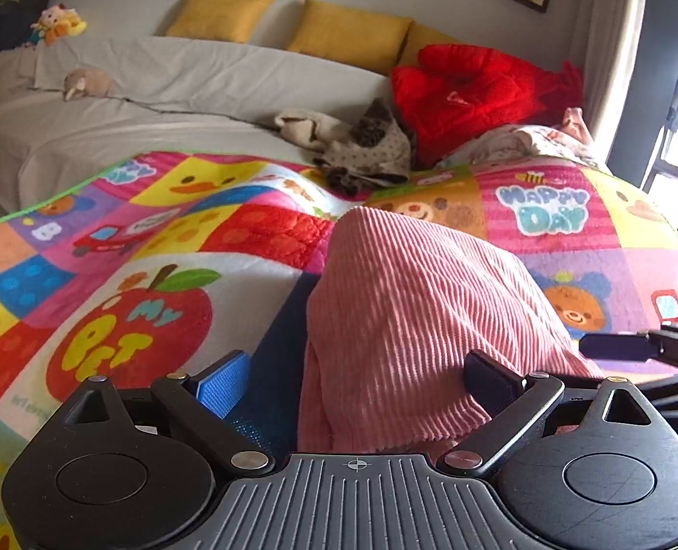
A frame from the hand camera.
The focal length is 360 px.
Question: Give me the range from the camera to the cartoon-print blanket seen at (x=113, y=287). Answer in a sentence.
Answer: The cartoon-print blanket seen at (x=113, y=287) lies at roughly 26.3 cm from the camera.

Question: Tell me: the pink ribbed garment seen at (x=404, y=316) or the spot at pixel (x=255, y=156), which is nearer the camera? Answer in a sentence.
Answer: Of the spot at pixel (x=255, y=156) and the pink ribbed garment seen at (x=404, y=316), the one nearer the lens is the pink ribbed garment seen at (x=404, y=316).

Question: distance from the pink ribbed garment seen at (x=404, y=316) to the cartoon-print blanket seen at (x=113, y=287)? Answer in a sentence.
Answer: As the crow flies, the pink ribbed garment seen at (x=404, y=316) to the cartoon-print blanket seen at (x=113, y=287) is 24.5 cm.

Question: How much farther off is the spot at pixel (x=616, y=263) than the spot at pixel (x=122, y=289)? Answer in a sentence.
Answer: The additional distance from the camera to the spot at pixel (x=616, y=263), beyond the spot at pixel (x=122, y=289), is 11.5 cm.

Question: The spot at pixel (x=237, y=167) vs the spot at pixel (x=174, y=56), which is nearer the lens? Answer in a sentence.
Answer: Of the spot at pixel (x=174, y=56) and the spot at pixel (x=237, y=167), the one nearer the lens is the spot at pixel (x=237, y=167).

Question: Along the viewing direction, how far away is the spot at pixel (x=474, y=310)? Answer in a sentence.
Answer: Relative to the camera, the spot at pixel (x=474, y=310) sits at a depth of 16.2 cm.

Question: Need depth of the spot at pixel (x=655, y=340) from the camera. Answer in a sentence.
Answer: The scene depth at the spot at pixel (x=655, y=340) is 15.9 cm.

